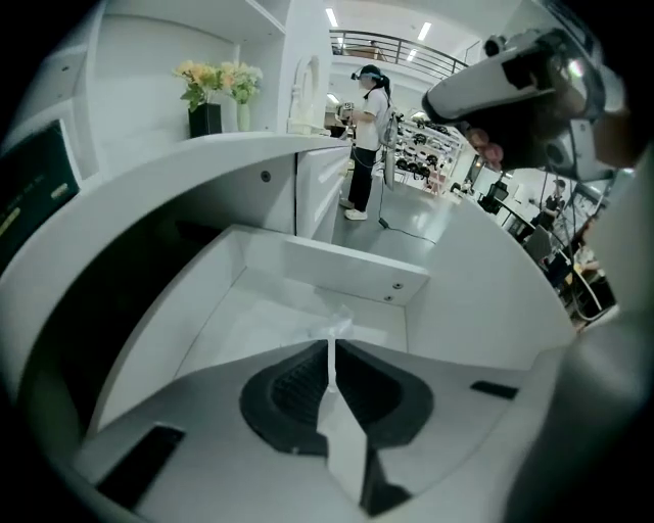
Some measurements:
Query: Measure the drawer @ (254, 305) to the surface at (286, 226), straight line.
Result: Straight line: 132 millimetres.
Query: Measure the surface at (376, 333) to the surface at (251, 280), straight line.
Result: Straight line: 222 millimetres.
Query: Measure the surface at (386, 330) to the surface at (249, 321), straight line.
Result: Straight line: 207 millimetres.
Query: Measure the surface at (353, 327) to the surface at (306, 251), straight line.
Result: Straight line: 133 millimetres.
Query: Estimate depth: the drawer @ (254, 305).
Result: The drawer @ (254, 305) sits about 218 millimetres away.
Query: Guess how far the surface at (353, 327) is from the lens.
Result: I'd say 218 millimetres.
